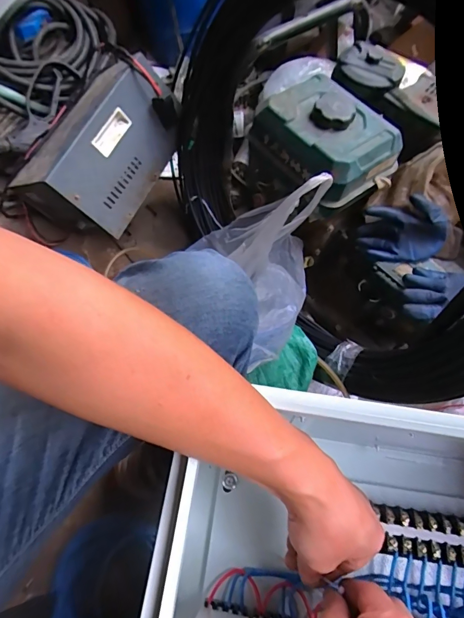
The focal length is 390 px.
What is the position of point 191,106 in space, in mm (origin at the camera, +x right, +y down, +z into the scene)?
(-73, -367, 700)

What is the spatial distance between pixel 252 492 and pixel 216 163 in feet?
1.974

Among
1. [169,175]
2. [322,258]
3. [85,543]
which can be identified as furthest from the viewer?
[169,175]

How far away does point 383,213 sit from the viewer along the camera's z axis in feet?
2.318

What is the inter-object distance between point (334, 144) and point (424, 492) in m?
0.521

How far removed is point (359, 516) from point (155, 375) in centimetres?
18.9

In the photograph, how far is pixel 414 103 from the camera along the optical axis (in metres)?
0.694

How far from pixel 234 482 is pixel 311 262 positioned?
537mm

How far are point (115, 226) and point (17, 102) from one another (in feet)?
1.339

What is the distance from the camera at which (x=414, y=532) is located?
37.2cm

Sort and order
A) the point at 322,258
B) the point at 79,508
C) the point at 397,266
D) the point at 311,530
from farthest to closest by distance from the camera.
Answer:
the point at 322,258, the point at 397,266, the point at 79,508, the point at 311,530

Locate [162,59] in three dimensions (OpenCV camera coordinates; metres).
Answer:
(-0.194, -0.700, 1.087)

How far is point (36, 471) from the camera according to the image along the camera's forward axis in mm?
331

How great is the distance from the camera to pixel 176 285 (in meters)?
0.312

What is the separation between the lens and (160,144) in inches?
29.56

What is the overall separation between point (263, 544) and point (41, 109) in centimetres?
95.8

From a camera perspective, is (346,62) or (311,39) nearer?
(346,62)

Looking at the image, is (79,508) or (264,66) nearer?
(79,508)

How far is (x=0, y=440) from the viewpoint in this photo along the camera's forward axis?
33.4 centimetres

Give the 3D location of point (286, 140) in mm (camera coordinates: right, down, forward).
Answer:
(94, -292, 670)

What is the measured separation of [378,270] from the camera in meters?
0.731

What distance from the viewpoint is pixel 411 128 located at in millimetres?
708

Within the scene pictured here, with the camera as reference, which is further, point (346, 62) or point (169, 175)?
point (169, 175)
